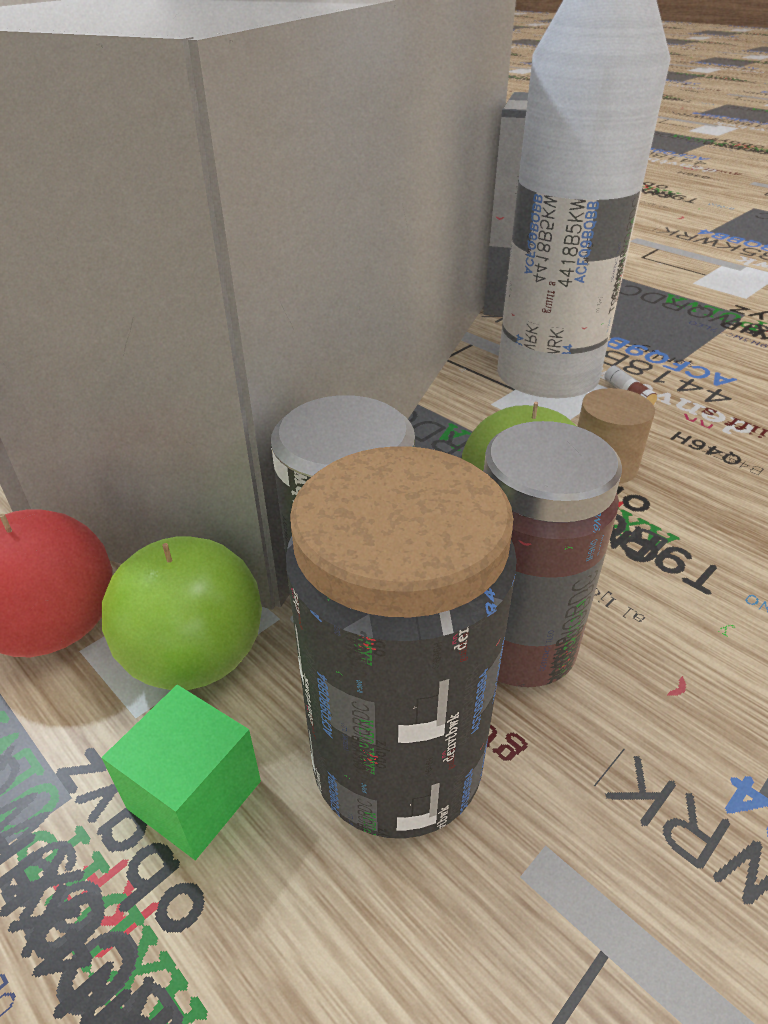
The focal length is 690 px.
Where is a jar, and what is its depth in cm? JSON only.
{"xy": [400, 631], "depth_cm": 20.7}
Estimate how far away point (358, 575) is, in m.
0.199
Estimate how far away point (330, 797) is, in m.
0.291
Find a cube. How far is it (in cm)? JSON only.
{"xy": [184, 769], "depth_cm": 27.3}
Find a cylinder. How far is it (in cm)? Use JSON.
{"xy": [619, 424], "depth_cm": 45.1}
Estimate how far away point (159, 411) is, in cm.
32.9
